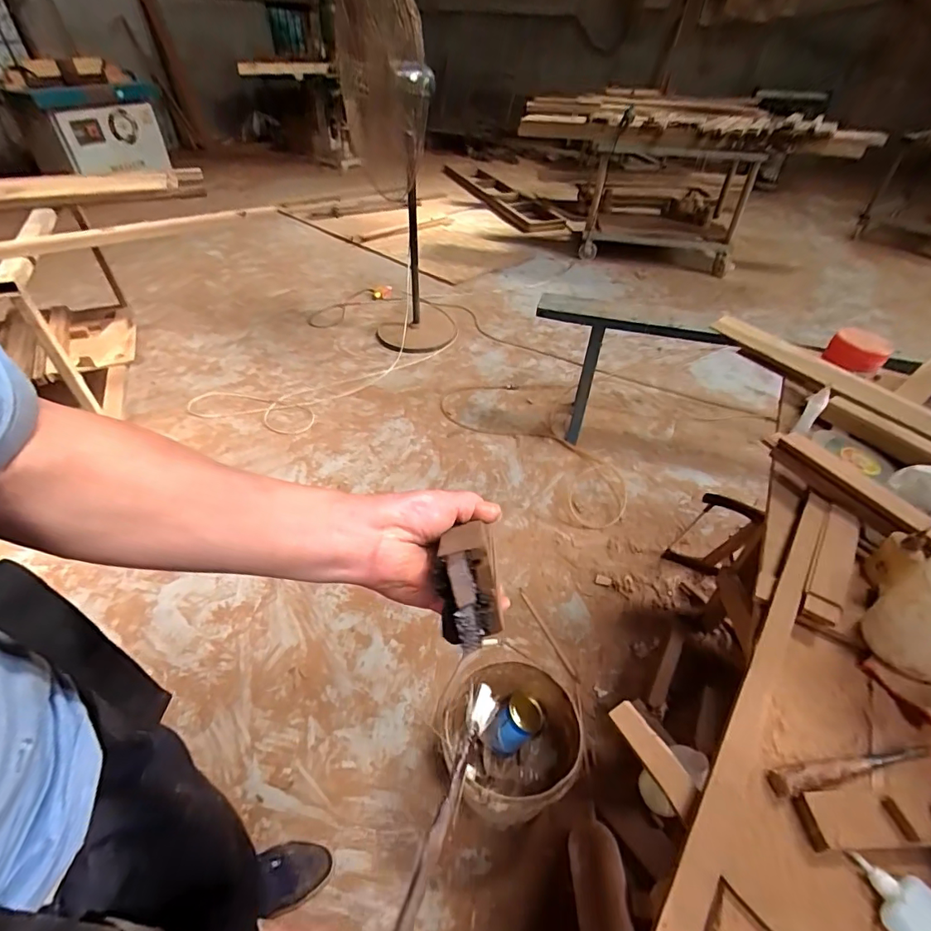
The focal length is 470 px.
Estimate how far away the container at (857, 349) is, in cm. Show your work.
Endpoints: (830, 338), (884, 365)
Physical size ≈ 11.5 cm
Size in pixels = √((884 - 830)² + (365 - 338)²) = 60 px
Distance from the camera = focal length × physical size / size in pixels = 470 × 11.5 / 60 = 90.1 cm
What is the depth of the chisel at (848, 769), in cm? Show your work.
Endpoints: (770, 787), (925, 746)
Physical size ≈ 15.1 cm
Size in pixels = √((925 - 770)² + (787 - 746)²) = 160 px
Distance from the camera = focal length × physical size / size in pixels = 470 × 15.1 / 160 = 44.4 cm
